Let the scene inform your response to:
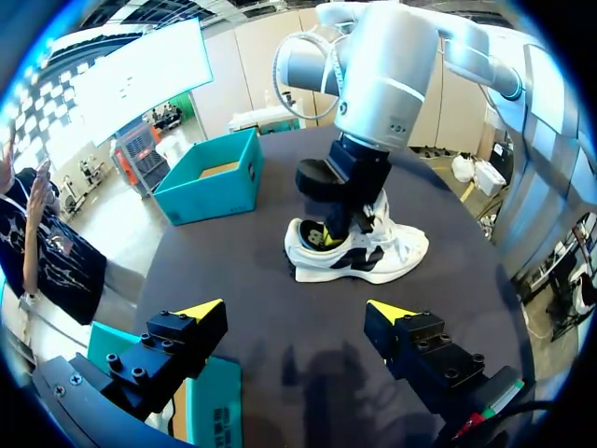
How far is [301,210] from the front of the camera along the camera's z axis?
0.529 meters

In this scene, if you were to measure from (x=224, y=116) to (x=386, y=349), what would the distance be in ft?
9.273

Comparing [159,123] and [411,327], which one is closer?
[411,327]

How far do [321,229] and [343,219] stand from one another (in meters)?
0.075

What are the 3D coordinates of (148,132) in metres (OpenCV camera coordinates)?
(-2.322, -1.515, 2.169)

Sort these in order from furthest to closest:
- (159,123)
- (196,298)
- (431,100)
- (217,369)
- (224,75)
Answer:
1. (159,123)
2. (224,75)
3. (431,100)
4. (196,298)
5. (217,369)

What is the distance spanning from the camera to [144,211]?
7.724ft

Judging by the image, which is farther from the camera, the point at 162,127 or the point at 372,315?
the point at 162,127

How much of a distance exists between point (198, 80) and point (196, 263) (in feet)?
4.694

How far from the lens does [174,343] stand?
5.1cm

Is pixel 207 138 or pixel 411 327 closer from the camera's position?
pixel 411 327

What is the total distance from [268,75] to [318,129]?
63.10 inches

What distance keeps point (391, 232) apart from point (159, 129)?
7.361 meters

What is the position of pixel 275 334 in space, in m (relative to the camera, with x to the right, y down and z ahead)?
(-0.038, 0.189, 0.315)

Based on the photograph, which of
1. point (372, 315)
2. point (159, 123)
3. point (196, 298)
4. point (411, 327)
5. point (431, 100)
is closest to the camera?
point (411, 327)

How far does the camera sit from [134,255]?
172.6 cm

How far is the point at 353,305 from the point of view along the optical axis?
0.331 m

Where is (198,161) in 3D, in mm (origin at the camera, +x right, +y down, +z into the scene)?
(-441, -298, 771)

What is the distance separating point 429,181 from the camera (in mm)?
542

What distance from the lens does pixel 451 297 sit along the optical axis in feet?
0.950

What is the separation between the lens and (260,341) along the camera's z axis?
0.308 metres

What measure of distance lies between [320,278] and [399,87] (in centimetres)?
33.6

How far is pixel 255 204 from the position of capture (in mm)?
571
